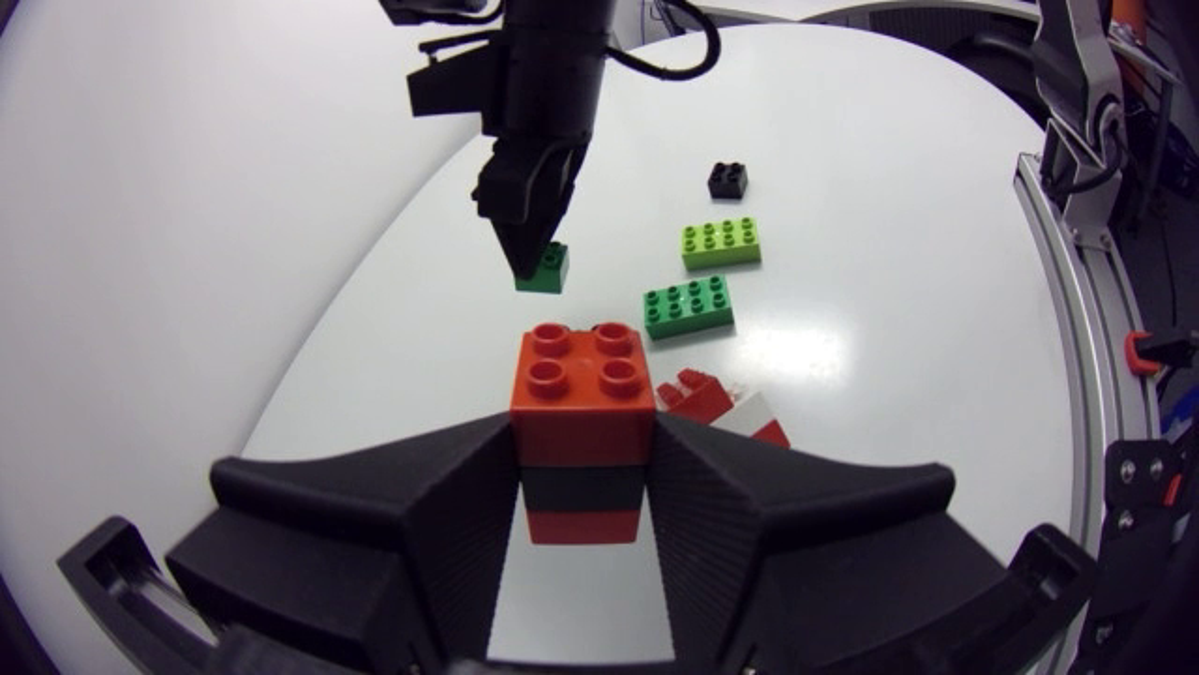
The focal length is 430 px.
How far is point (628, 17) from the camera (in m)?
1.078
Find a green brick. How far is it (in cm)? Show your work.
Position in the image: (688, 308)
Endpoints: (645, 316), (729, 298)
Apparent span = sqrt((729 - 645)^2 + (316 - 298)^2) = 86 px
Real span: about 6.2 cm
Distance from the camera = focal length * real span / apparent span = 430 * 6.2 / 86 = 31.0 cm
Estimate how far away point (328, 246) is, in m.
0.608
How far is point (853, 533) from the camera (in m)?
0.036
